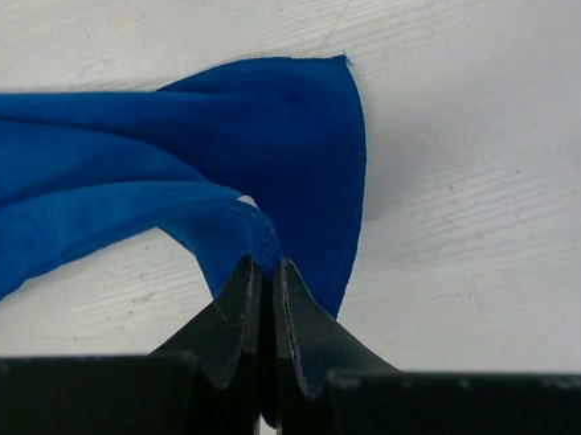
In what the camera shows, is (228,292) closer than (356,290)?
Yes

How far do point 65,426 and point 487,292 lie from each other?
0.292 meters

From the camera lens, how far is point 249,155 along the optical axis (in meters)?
0.282

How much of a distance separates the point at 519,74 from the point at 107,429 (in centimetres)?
27.7

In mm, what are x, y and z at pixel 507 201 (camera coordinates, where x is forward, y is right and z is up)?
(280, 115, 9)

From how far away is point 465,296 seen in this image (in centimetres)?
29.6

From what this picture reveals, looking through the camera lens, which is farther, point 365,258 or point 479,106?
point 365,258

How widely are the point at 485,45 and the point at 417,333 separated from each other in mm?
162

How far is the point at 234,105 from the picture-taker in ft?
0.906

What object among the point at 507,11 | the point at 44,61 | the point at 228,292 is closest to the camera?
the point at 228,292

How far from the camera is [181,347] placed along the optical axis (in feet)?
0.271

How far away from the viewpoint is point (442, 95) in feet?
0.887

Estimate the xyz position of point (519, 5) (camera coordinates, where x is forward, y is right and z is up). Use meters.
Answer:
(0.255, 0.112, 0.104)

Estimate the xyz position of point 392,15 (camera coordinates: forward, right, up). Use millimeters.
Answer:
(264, 52, 103)

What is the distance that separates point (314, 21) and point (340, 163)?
75 mm

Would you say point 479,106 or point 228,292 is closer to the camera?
point 228,292

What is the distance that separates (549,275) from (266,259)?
209 millimetres

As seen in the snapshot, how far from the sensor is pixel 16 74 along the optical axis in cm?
29.9

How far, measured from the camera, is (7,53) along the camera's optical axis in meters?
0.296

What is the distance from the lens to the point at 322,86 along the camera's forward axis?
27.3 cm

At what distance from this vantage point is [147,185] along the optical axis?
0.943ft

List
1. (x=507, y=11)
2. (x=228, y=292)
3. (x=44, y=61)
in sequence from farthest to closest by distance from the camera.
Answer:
(x=44, y=61)
(x=507, y=11)
(x=228, y=292)

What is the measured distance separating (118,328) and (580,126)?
291 millimetres
